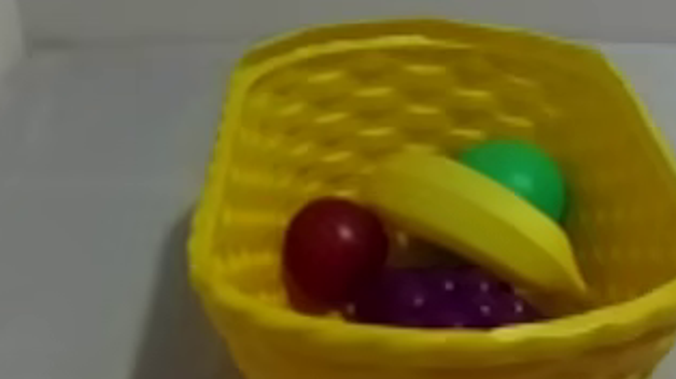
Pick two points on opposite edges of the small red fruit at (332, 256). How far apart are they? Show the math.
Real span ≈ 5.1 cm
Edge pixels: (283, 256), (388, 256)
Span in pixels = 388 - 283 = 105 px
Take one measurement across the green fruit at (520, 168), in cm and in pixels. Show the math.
Real span ≈ 5.2 cm
Edge pixels: (481, 143), (568, 198)
Span in pixels = √((568 - 481)² + (198 - 143)²) = 103 px
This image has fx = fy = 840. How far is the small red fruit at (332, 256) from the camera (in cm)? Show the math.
Depth = focal length × real span / span in pixels = 840 × 5.1 / 105 = 40.8 cm
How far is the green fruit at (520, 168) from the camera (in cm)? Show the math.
Depth = focal length × real span / span in pixels = 840 × 5.2 / 103 = 42.4 cm
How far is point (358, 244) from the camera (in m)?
0.403
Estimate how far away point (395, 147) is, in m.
0.461
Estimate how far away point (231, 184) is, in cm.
35.3
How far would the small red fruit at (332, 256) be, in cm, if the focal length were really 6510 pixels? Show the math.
Depth = focal length × real span / span in pixels = 6510 × 5.1 / 105 = 316.2 cm
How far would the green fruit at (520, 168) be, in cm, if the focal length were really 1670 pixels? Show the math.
Depth = focal length × real span / span in pixels = 1670 × 5.2 / 103 = 84.3 cm
